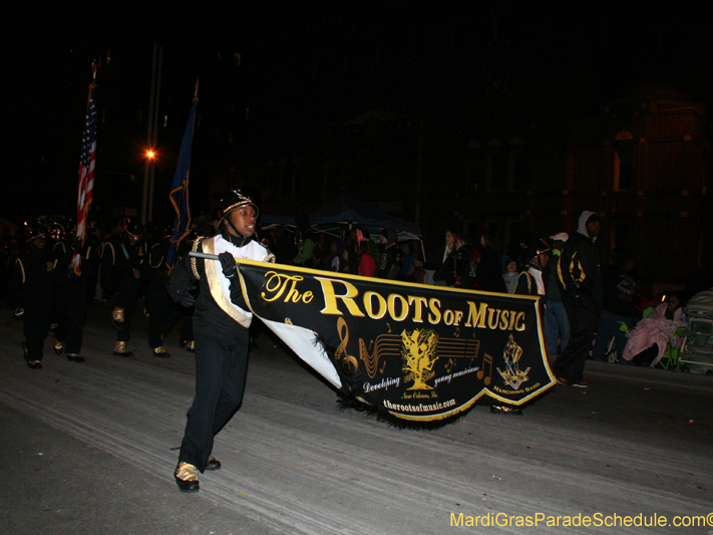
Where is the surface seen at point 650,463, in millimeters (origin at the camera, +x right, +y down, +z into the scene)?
(2487, 1655, 4983)

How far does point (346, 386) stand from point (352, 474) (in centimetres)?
64

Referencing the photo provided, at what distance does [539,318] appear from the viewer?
634 cm

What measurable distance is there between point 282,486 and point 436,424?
1.59 meters

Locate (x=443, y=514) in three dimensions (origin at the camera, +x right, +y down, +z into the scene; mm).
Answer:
(552, 1560, 3748)

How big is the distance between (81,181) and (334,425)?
6.56 metres

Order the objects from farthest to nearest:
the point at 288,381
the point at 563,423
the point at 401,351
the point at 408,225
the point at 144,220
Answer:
the point at 144,220, the point at 408,225, the point at 288,381, the point at 563,423, the point at 401,351

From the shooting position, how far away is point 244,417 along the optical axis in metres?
5.87

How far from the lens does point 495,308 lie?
5.85 metres

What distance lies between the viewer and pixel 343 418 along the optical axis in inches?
237

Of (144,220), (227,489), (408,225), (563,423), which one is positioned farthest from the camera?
(144,220)

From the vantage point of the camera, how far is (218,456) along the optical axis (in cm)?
467

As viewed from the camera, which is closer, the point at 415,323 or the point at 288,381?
the point at 415,323

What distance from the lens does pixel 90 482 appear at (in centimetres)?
410

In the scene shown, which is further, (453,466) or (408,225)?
(408,225)

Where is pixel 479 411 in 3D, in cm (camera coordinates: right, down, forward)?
(134, 156, 644)

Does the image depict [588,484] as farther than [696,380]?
No

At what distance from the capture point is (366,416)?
606cm

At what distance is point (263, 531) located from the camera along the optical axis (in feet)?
11.2

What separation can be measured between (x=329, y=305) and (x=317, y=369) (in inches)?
20.0

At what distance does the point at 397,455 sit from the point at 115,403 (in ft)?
10.4

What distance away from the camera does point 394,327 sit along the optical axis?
4.98 metres

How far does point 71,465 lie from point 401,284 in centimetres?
289
